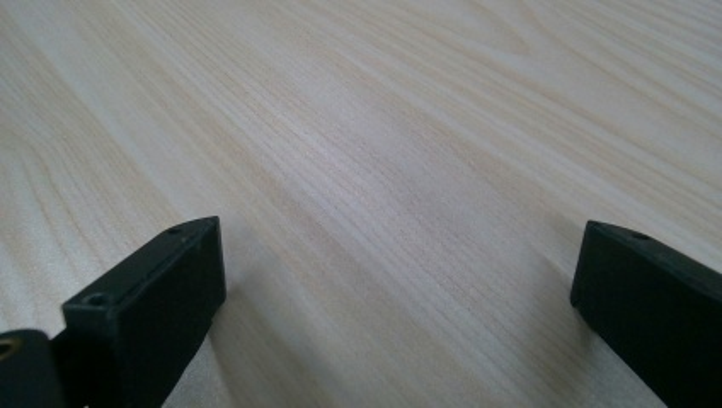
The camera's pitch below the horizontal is 63 degrees.
